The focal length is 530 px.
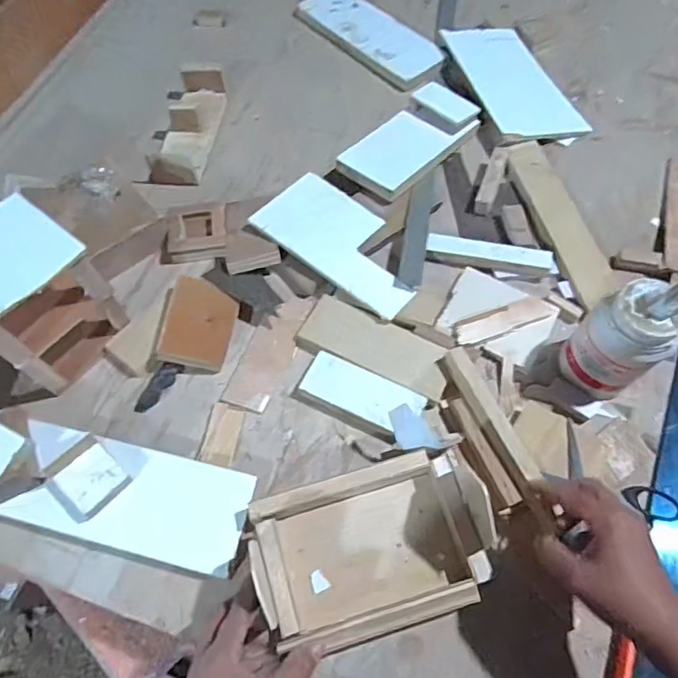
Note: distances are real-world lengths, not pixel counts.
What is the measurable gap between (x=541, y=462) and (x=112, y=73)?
85.0cm

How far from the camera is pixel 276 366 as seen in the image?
0.604m

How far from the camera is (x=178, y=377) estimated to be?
0.601 metres

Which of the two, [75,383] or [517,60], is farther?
[517,60]

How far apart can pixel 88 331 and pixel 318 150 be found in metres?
0.399

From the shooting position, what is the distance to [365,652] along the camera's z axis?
18.80 inches

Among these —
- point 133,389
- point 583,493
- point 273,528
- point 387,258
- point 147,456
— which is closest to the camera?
point 583,493

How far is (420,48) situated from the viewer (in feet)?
2.767

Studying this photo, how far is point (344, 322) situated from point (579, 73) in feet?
2.033

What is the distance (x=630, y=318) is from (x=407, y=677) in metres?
0.373

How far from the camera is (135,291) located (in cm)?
65.3

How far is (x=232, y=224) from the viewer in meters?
0.671

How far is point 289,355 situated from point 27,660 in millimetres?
1025

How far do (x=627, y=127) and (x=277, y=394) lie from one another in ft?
2.144

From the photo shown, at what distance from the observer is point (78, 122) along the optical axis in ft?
2.625

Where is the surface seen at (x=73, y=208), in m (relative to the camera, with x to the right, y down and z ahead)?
(-0.329, -0.161, 0.656)

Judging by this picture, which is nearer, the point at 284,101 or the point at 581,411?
the point at 581,411

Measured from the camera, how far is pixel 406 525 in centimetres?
50.8

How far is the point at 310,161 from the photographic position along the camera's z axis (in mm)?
755

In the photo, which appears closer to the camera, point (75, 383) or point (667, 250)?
point (75, 383)

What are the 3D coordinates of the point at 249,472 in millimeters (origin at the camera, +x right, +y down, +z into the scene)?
(-92, 137, 545)

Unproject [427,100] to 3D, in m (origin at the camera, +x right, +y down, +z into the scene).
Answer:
(0.125, -0.338, 0.752)

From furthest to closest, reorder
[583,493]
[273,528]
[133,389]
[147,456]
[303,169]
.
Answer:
[303,169] → [133,389] → [147,456] → [273,528] → [583,493]
